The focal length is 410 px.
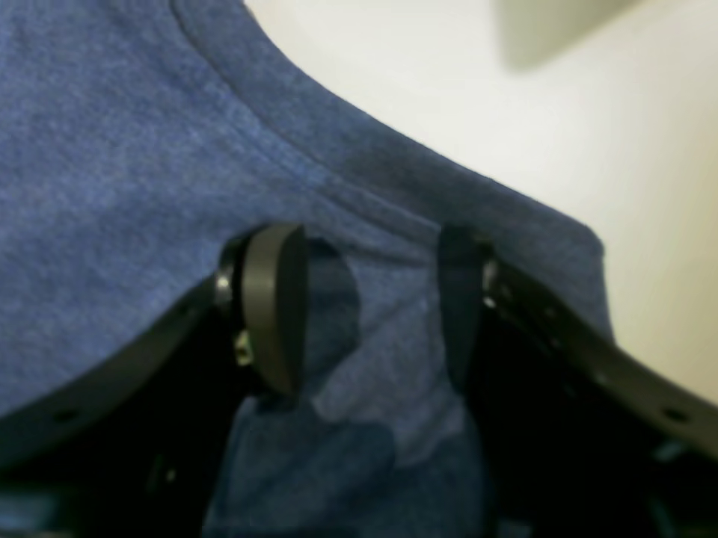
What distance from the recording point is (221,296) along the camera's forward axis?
86mm

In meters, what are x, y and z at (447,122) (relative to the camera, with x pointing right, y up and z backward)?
(0.029, 0.048, -0.133)

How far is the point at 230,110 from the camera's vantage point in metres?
0.122

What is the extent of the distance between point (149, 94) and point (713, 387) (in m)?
0.190

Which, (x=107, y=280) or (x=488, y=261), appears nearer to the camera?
(x=488, y=261)

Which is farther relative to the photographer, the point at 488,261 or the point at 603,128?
the point at 603,128

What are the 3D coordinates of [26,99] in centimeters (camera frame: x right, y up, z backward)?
(-9.7, 5.0, -12.7)

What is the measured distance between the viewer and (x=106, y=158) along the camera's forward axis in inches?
4.89

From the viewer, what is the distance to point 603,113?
12.5 centimetres

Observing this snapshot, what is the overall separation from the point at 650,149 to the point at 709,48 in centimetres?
3.8

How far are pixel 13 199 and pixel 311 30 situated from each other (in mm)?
105

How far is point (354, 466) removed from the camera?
115mm

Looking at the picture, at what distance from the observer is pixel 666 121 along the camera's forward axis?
12.2cm

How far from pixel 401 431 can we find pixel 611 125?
0.115m

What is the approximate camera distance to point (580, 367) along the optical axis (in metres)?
0.060

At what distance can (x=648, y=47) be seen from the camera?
0.124 meters

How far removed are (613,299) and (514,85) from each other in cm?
7.6

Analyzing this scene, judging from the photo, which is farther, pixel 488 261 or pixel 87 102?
pixel 87 102

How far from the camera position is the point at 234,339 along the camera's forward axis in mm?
88

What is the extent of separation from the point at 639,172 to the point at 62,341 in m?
0.182

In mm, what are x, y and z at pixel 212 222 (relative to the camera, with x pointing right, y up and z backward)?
(-41, 13, -121)
